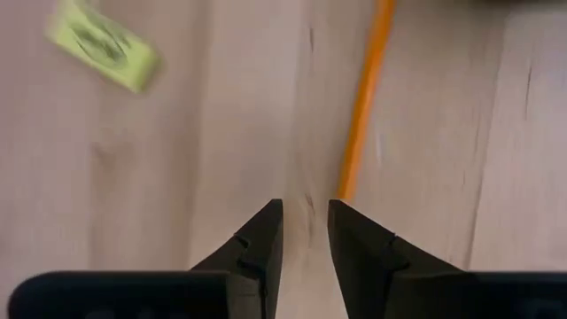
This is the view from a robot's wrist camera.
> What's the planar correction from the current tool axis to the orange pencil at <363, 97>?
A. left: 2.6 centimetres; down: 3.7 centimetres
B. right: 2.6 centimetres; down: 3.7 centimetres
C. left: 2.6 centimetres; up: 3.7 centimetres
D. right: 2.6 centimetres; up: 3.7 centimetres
D.
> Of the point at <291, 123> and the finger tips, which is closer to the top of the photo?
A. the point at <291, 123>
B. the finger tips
A.
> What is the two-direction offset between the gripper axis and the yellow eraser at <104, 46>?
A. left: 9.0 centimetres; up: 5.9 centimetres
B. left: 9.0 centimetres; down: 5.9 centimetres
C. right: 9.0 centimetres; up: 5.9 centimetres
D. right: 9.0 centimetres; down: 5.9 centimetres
A.
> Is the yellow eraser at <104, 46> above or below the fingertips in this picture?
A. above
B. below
A.
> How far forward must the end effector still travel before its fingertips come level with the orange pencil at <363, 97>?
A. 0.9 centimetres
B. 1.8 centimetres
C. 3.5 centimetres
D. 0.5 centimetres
C.
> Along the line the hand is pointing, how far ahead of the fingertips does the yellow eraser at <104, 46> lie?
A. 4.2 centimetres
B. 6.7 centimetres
A.
